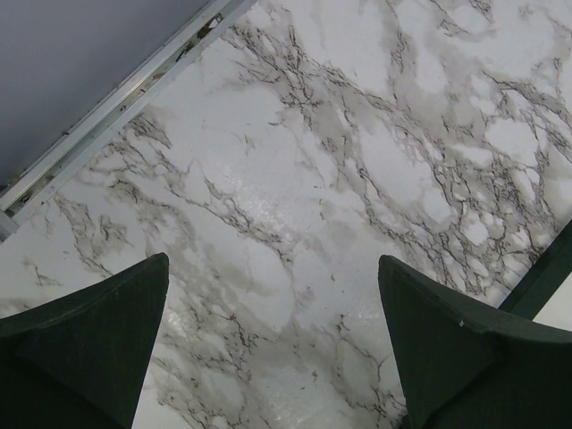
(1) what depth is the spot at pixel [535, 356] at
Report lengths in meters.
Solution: About 0.055 m.
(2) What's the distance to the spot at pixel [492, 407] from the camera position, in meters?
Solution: About 0.069 m.
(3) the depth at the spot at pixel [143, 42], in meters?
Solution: About 0.310 m.
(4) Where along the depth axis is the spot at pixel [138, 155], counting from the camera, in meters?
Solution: About 0.296 m.
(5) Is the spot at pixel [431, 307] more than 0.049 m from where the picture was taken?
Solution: Yes.
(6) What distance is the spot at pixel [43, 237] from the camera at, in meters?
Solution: About 0.282 m.
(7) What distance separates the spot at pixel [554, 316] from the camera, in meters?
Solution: About 0.317 m.
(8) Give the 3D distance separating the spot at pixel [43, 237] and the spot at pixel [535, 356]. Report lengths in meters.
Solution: About 0.330 m.
